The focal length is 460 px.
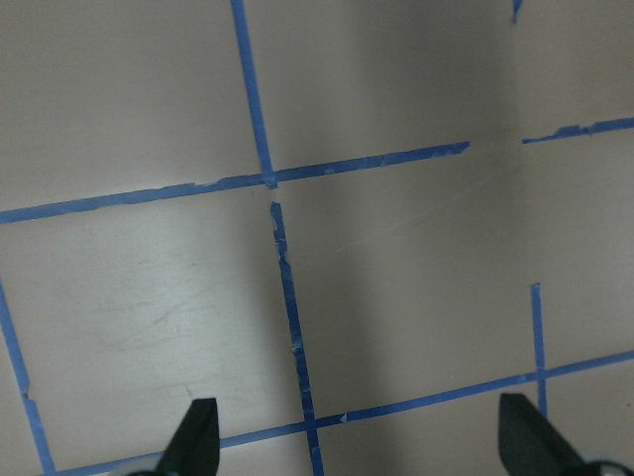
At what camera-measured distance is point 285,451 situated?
448 mm

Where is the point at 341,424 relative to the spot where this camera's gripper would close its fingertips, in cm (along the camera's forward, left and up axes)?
(29.1, -0.9, -12.4)

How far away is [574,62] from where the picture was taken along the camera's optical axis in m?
0.42

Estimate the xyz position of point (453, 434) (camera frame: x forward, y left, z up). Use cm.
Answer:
(47.2, -13.7, -20.0)

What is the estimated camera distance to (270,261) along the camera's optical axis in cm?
41.3

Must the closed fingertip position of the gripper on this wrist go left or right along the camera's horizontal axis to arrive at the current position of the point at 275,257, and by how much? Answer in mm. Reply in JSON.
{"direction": "left", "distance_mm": 52}

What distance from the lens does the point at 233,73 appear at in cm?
38.1

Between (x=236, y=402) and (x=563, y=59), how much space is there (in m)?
0.44

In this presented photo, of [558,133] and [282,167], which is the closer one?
[282,167]

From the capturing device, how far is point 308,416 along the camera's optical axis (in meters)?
0.45

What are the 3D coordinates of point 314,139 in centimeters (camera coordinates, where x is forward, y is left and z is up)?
(40.0, 0.5, 8.7)

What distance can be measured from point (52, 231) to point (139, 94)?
0.14 m

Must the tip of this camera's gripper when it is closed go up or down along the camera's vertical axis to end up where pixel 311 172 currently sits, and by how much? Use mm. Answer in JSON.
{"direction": "up", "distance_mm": 117}

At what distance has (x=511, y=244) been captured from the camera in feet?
1.46

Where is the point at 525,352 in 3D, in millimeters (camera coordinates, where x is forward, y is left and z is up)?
(468, -209, -115)

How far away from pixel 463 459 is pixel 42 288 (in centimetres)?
43.8

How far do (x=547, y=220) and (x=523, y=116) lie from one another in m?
0.10

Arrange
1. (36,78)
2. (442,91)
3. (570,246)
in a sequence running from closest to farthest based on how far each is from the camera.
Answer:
(36,78) → (442,91) → (570,246)

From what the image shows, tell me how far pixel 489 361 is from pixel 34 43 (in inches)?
19.38

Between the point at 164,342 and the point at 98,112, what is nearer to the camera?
the point at 98,112

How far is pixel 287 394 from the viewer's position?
1.436ft

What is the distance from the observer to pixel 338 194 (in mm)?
411

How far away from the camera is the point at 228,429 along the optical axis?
1.429ft

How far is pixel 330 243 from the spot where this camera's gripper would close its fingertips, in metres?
0.26

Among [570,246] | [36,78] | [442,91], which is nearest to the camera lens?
[36,78]
